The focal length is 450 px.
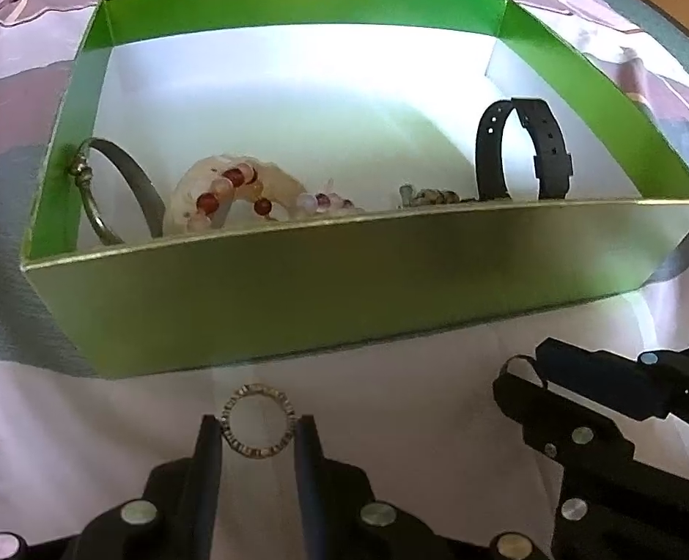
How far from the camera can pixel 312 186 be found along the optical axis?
218 mm

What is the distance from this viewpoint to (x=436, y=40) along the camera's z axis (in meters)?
0.28

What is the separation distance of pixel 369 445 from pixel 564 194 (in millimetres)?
136

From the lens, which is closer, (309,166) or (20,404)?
(20,404)

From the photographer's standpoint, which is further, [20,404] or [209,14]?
[209,14]

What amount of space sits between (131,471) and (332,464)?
0.08m

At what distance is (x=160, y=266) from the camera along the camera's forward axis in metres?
0.10

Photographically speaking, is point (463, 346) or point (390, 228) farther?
point (463, 346)

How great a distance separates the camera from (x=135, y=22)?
21.3 cm

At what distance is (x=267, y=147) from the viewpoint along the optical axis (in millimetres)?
231

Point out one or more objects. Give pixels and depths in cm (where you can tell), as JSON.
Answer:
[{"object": "black strap", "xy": [522, 149], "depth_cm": 27.1}, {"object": "grey bangle", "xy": [115, 193]}, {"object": "silver beaded ring bracelet", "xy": [260, 391]}, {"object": "green box", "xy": [328, 303], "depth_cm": 14.1}]

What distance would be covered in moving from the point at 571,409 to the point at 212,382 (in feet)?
0.41

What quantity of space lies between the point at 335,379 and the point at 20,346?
0.410ft

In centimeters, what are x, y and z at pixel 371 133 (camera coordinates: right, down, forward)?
(1.8, -8.4, 25.2)

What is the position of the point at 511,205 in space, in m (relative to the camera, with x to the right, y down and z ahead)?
(0.049, -0.022, 0.124)

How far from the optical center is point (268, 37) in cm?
25.1

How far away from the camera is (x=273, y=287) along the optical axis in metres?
0.12

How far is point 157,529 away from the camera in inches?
2.63
